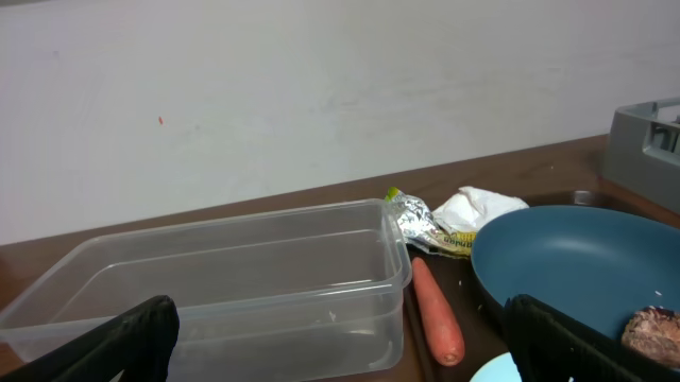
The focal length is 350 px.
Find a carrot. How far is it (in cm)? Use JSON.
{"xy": [440, 323], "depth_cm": 28.2}
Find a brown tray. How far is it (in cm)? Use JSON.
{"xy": [452, 271], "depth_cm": 37.3}
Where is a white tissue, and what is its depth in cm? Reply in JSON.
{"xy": [475, 206], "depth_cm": 43.5}
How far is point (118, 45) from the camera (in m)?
0.505
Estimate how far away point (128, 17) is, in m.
0.492
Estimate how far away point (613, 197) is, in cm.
44.2
